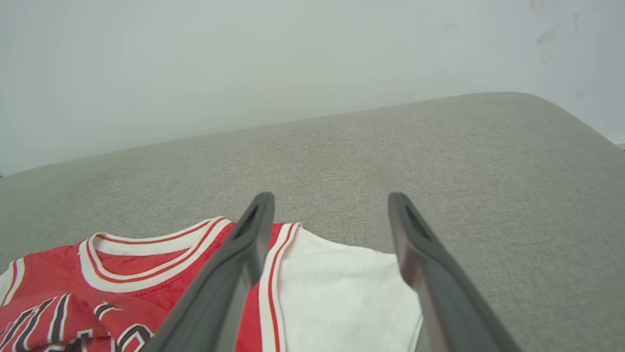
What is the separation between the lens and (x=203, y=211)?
32.8 cm

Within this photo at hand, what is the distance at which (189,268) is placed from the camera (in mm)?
261

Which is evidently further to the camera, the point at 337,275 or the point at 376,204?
the point at 376,204

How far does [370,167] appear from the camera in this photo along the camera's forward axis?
33.3 cm

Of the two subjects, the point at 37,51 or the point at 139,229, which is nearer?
the point at 139,229

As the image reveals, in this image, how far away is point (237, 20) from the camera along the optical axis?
54.6 centimetres

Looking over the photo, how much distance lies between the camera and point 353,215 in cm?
27.9

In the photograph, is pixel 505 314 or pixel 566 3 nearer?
pixel 505 314

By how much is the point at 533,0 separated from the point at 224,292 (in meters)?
0.71

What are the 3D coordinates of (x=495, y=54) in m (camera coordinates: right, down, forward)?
(0.371, -0.247, 0.563)

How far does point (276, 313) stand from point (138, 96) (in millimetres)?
617

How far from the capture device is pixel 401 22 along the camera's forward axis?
1.762 feet

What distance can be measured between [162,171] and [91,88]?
381 millimetres

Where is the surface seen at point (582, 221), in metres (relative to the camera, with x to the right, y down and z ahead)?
(0.237, 0.040, 0.232)

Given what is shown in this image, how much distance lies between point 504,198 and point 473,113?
17.7 cm

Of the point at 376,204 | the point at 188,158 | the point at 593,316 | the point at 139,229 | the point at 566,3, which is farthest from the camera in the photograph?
the point at 566,3

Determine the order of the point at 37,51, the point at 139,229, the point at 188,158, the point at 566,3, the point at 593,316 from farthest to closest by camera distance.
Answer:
the point at 37,51, the point at 566,3, the point at 188,158, the point at 139,229, the point at 593,316

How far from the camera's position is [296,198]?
0.31 metres

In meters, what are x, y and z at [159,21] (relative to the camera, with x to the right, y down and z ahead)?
(-0.287, -0.290, 0.551)

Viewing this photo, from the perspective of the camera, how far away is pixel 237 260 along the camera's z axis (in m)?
0.08

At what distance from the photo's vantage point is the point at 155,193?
378 mm

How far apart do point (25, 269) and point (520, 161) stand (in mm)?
540

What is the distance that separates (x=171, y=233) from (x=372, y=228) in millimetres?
209
